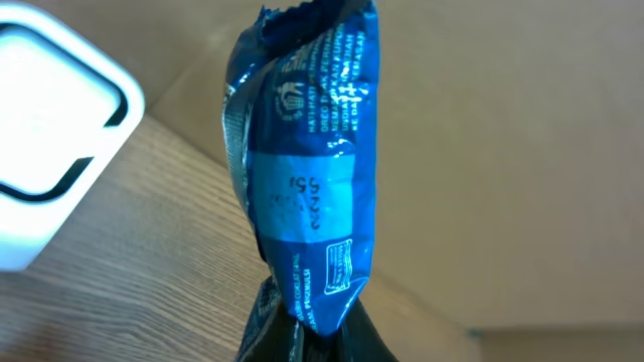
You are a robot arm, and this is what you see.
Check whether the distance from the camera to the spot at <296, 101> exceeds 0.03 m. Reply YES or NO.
YES
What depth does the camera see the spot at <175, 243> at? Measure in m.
0.275 m
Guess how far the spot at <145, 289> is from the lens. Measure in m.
0.248 m
